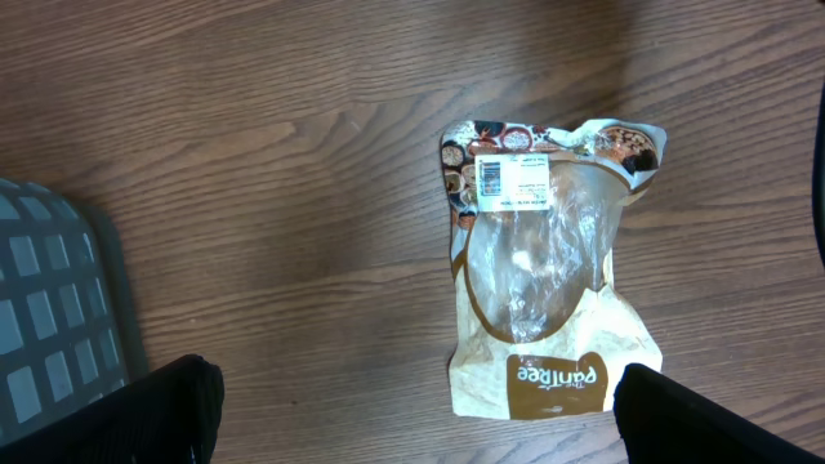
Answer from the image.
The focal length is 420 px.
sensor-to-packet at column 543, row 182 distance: 27.8 centimetres
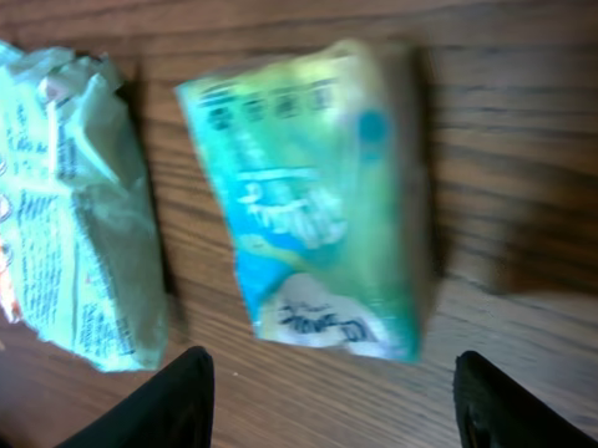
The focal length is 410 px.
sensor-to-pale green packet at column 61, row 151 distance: 12.7 centimetres
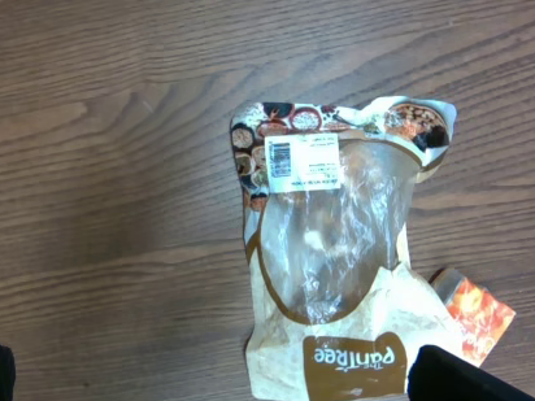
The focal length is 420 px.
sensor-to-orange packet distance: 29.5 centimetres
